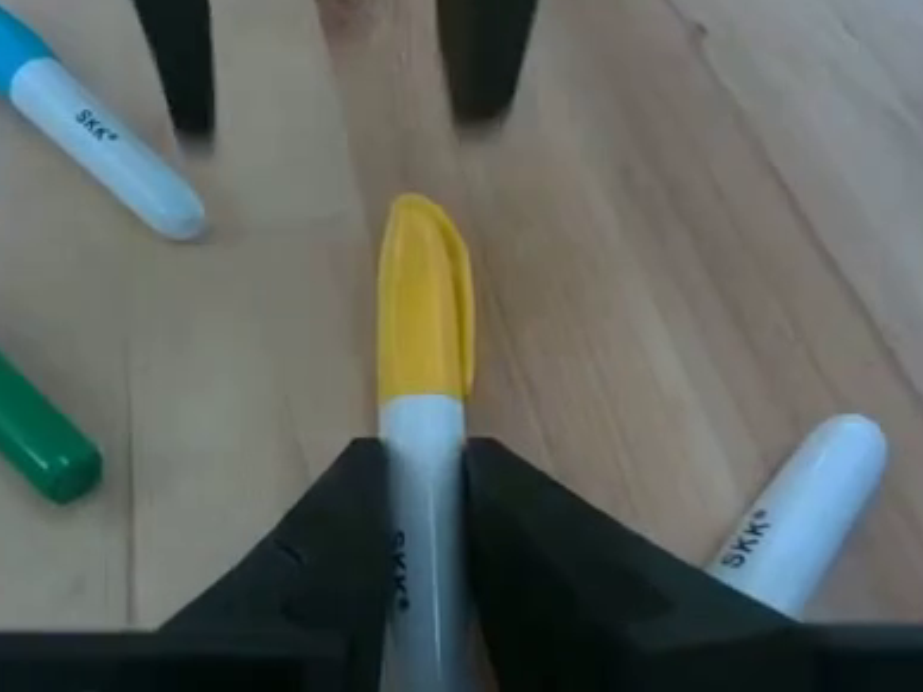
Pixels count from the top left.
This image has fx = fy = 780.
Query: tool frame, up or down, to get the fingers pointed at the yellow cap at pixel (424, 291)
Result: Up
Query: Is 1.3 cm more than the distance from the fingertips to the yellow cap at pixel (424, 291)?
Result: Nope
